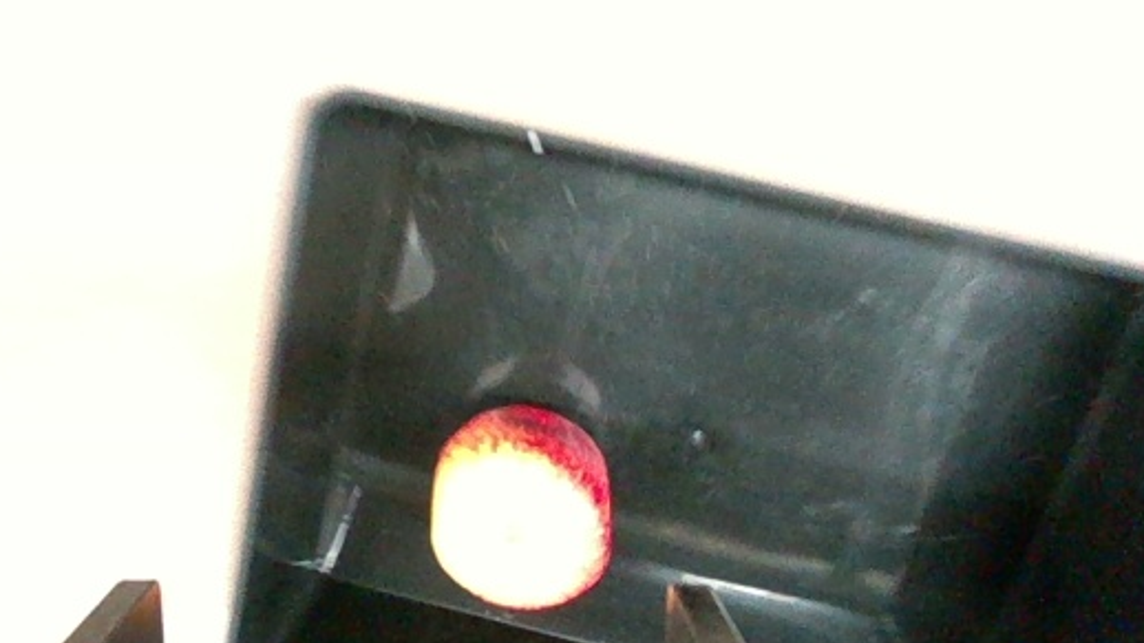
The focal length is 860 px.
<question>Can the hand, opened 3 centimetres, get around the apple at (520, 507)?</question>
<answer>no</answer>
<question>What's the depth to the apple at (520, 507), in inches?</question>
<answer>approximately 12.1 inches</answer>
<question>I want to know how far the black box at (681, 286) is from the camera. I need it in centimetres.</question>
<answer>approximately 34.4 centimetres</answer>
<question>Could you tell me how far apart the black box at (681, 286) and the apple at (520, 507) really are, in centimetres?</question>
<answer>approximately 11.1 centimetres</answer>
